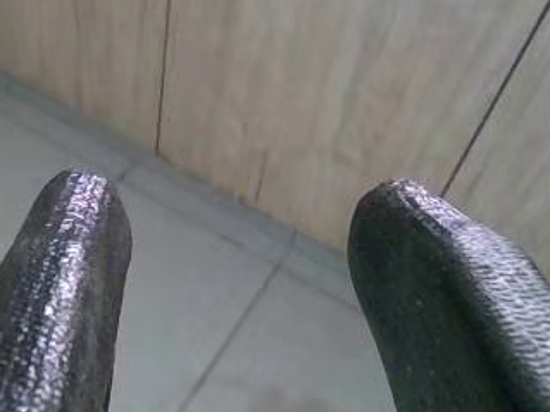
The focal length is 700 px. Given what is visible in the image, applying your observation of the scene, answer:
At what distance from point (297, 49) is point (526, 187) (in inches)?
11.21

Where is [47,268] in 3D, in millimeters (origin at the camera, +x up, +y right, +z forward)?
(-6, -23, 71)

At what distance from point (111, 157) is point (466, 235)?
993 mm

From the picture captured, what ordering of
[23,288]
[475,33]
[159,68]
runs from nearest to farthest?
[23,288]
[475,33]
[159,68]

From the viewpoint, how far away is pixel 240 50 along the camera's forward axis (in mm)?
842

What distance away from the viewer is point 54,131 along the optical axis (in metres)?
1.049

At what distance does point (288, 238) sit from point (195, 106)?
0.743ft

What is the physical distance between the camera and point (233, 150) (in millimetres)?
972

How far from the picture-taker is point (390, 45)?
735mm

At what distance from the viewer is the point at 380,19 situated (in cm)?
71.8

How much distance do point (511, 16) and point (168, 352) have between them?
0.541 metres

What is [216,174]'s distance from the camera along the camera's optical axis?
1028 millimetres

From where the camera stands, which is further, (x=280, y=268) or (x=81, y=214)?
(x=280, y=268)

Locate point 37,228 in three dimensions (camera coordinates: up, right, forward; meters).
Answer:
(-0.003, -0.027, 0.079)

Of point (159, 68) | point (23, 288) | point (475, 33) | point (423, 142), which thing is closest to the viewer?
point (23, 288)

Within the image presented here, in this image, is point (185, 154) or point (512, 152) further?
point (185, 154)

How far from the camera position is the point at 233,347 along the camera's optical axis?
0.894 meters

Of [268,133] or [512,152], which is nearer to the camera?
[512,152]

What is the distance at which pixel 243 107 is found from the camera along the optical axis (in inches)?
35.62

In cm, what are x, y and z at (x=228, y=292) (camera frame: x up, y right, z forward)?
(-11.2, -6.3, 93.3)

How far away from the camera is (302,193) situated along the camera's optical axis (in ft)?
3.170

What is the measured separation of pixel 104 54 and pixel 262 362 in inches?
18.47
